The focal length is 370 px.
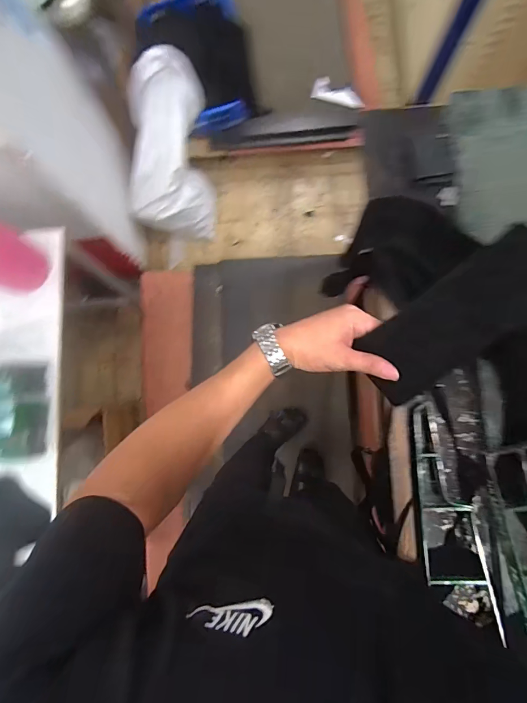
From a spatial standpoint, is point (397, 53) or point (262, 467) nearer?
point (262, 467)

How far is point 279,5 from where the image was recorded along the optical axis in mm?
1716

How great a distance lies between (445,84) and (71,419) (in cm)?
192.4

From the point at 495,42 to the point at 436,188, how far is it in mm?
964

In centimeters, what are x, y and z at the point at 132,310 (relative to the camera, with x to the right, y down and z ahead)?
(-57.6, -18.1, 163.5)

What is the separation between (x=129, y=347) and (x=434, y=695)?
162.2cm

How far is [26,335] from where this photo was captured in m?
0.895

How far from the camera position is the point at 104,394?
163.7 centimetres

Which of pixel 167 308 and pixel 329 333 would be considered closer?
pixel 329 333

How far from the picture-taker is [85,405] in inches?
63.53

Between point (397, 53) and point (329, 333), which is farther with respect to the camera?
point (397, 53)

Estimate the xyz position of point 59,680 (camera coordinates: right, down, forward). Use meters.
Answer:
(-0.095, 0.152, 0.172)

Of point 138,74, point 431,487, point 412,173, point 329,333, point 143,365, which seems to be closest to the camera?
point 329,333

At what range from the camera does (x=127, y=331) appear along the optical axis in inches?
64.76

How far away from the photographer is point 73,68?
1.282 meters

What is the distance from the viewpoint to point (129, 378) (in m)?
1.661

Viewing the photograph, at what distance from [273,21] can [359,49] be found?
0.439m

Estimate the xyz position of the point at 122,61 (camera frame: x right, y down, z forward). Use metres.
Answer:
(-0.494, -1.013, 1.301)

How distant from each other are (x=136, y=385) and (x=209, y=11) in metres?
1.515

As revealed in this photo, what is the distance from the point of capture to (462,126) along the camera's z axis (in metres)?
0.621

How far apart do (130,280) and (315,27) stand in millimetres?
1440

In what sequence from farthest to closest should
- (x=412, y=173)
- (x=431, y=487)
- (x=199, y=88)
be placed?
(x=199, y=88), (x=412, y=173), (x=431, y=487)

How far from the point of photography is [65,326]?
1514 mm
